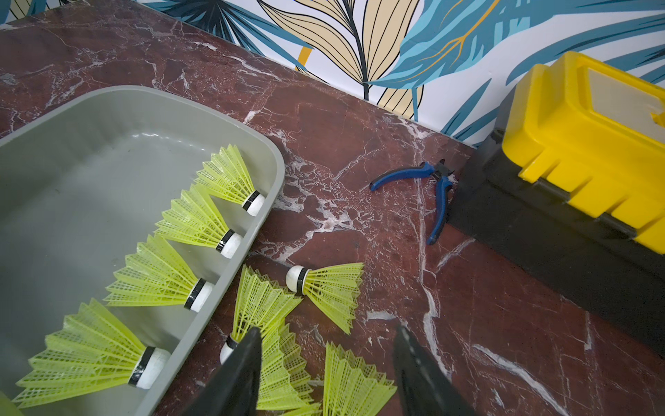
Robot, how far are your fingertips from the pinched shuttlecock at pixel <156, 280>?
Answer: Approximately 18.0 cm
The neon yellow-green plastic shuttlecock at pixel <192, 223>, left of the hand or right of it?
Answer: Left
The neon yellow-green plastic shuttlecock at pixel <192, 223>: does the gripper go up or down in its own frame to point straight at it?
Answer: Down
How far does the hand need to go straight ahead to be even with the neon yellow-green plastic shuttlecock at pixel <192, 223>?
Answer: Approximately 13.4 cm
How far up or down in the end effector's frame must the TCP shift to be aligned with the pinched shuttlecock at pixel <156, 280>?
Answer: Down by 5.5 cm
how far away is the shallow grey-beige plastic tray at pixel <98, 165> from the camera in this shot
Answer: Approximately 29.1 cm
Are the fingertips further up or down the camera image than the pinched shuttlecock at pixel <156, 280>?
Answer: Down
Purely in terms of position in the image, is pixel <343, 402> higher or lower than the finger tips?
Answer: Lower
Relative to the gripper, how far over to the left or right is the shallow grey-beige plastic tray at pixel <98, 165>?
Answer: Left by 28.8 cm
